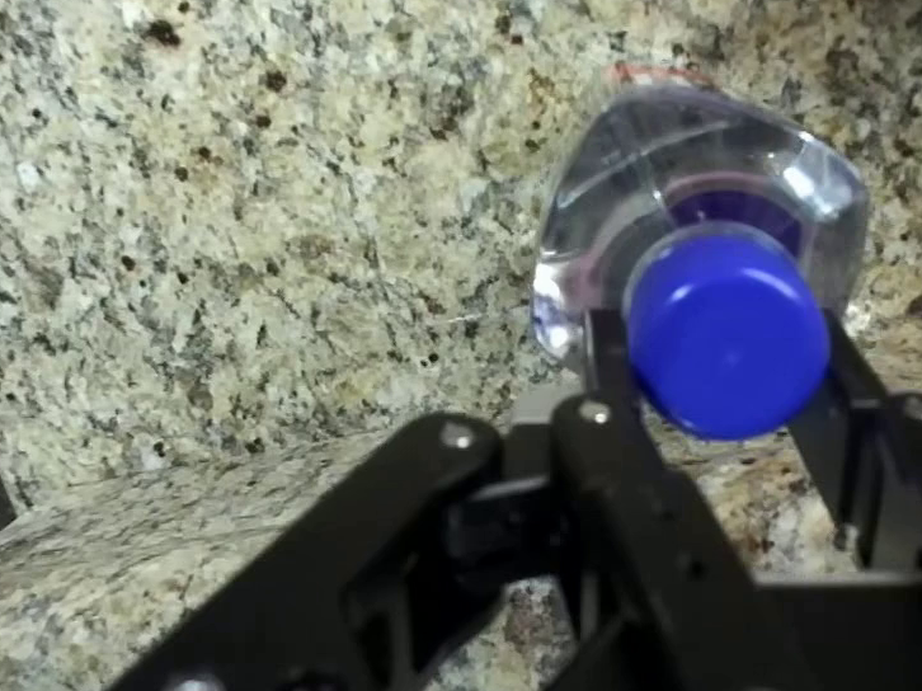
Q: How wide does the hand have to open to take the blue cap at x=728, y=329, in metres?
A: around 0.028m
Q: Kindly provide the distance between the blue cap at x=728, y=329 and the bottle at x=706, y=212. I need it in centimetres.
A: around 3.3cm
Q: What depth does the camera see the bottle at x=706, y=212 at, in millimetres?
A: around 165mm
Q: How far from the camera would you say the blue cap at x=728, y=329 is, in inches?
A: around 5.5in
